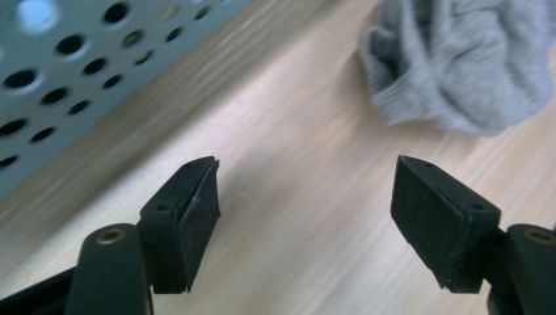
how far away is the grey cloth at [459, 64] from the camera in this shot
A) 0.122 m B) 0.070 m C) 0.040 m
A
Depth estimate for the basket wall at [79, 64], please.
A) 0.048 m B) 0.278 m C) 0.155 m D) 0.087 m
D
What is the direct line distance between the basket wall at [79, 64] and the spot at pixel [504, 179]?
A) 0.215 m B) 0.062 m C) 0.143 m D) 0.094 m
A
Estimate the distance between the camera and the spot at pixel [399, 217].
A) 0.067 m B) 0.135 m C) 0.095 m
C
